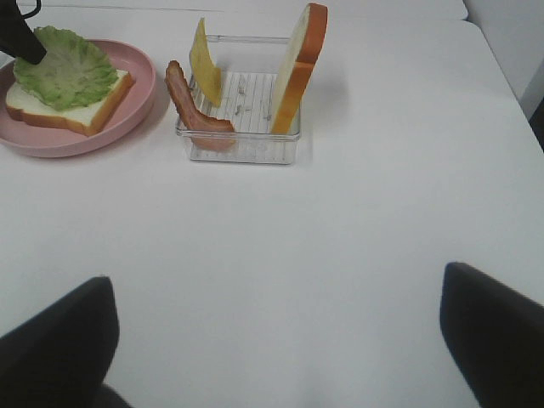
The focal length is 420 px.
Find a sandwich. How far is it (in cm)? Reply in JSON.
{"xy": [74, 89], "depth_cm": 51.6}
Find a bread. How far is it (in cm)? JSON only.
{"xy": [86, 121], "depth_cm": 48.8}
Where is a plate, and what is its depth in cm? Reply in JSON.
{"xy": [31, 140], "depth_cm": 49.4}
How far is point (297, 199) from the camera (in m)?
0.447
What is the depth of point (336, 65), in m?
0.602
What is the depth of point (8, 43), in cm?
45.6
